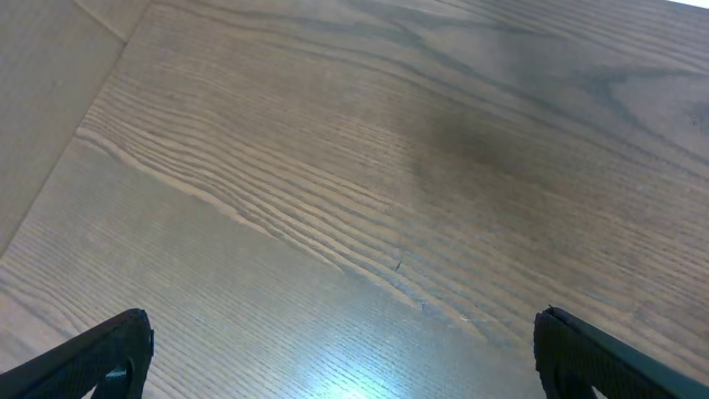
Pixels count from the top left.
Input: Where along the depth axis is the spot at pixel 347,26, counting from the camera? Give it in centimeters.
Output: roughly 39.8 cm
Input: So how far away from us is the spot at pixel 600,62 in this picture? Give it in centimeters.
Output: roughly 33.4 cm
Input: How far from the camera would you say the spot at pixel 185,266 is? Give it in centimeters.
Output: roughly 37.1 cm
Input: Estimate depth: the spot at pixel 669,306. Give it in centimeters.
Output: roughly 28.2 cm
